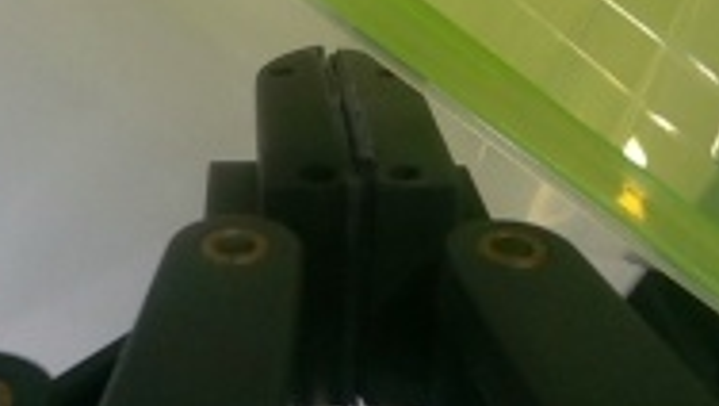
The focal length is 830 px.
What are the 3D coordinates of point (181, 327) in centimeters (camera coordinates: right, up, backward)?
(-1.4, -1.0, -6.5)

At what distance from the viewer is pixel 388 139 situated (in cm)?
9.3

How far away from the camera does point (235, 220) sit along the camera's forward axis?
0.080 meters

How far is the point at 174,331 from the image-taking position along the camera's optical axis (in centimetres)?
6.5

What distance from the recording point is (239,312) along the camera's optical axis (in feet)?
0.220

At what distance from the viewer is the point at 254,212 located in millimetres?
88

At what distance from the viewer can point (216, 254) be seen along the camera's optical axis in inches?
2.97

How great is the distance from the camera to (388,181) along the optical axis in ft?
0.274

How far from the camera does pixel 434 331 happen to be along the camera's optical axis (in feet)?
0.285

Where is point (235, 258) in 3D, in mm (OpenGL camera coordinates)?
(-11, -5, -75)

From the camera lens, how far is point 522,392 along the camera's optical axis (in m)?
0.063

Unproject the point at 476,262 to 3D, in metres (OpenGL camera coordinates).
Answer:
(0.010, -0.005, -0.076)
